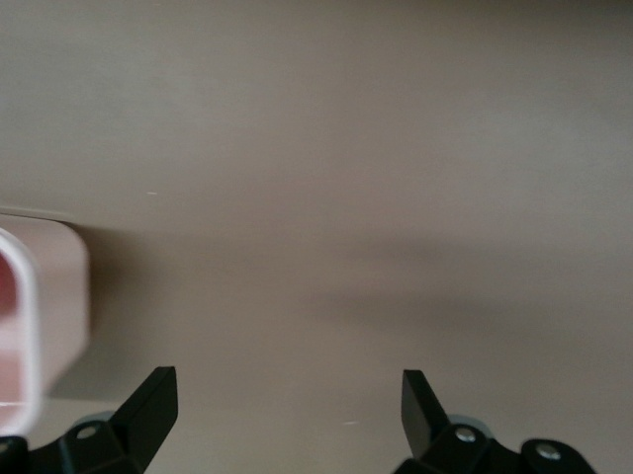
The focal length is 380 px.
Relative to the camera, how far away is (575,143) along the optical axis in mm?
488

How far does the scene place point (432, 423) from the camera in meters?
0.11

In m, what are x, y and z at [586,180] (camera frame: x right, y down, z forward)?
(0.351, -0.077, 0.498)

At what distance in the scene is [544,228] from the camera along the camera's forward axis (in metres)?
0.51

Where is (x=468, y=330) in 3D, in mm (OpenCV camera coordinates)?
(209, 129, 535)

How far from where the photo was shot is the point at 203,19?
0.45 meters

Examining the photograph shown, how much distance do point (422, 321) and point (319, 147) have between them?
0.28 metres

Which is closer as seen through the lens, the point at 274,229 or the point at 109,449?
the point at 109,449

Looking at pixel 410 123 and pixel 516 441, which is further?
pixel 516 441

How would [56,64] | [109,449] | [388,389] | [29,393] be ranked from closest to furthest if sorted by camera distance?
[109,449] < [29,393] < [56,64] < [388,389]

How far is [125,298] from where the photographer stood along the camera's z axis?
51.1cm

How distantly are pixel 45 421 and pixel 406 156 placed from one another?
2.048 ft

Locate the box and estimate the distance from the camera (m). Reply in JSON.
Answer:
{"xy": [40, 316], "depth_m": 0.365}

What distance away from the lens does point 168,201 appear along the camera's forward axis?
1.598ft

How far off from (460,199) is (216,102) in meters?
0.33

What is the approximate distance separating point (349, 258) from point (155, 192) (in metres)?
0.26

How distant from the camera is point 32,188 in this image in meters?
0.48

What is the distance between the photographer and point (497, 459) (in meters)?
0.10
